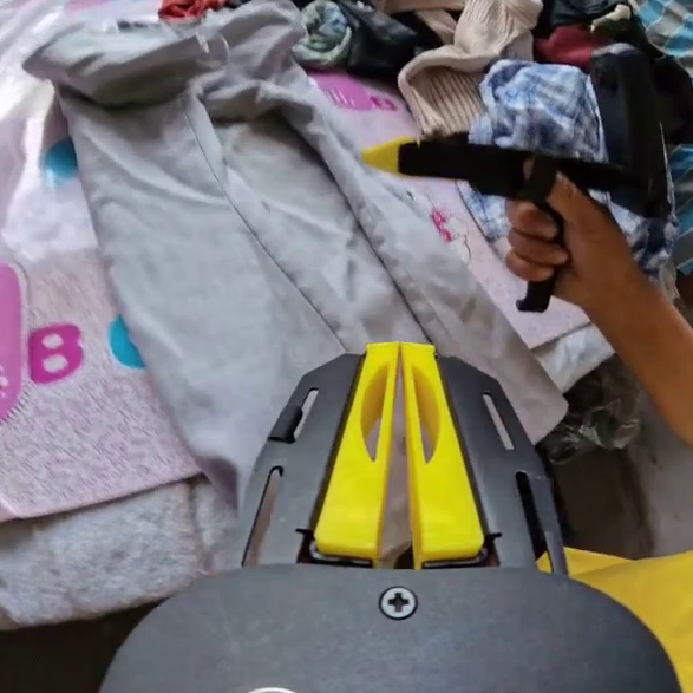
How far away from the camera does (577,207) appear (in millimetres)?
162

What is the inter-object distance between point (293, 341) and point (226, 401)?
0.070 metres

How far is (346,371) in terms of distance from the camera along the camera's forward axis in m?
0.108

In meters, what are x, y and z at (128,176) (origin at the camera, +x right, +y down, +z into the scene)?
(-0.220, -0.165, 0.267)

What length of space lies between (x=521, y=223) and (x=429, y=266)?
0.123 m

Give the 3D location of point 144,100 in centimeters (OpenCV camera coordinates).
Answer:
(-24.3, -28.1, 28.6)

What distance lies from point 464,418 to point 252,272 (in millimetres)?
229

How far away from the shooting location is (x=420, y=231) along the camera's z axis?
12.82 inches

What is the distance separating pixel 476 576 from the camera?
0.047 metres

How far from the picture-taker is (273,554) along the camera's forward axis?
6.0 cm

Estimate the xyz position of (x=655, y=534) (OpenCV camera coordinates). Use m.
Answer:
(1.903, 1.196, 1.285)

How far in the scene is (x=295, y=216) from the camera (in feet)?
1.010

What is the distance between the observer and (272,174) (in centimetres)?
32.5

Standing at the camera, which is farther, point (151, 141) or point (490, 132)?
point (490, 132)

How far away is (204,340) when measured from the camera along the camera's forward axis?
9.33 inches

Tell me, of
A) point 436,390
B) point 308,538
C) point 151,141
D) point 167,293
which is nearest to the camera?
point 308,538

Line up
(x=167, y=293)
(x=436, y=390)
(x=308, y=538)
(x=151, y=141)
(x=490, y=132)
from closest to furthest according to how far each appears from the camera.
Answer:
(x=308, y=538), (x=436, y=390), (x=167, y=293), (x=151, y=141), (x=490, y=132)

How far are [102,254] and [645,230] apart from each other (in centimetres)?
77.4

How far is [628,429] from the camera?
4.053 feet

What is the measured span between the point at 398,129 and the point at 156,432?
53.3cm

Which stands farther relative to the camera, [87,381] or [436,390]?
[87,381]

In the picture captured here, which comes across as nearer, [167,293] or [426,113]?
[167,293]

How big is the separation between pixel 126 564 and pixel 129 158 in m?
0.359
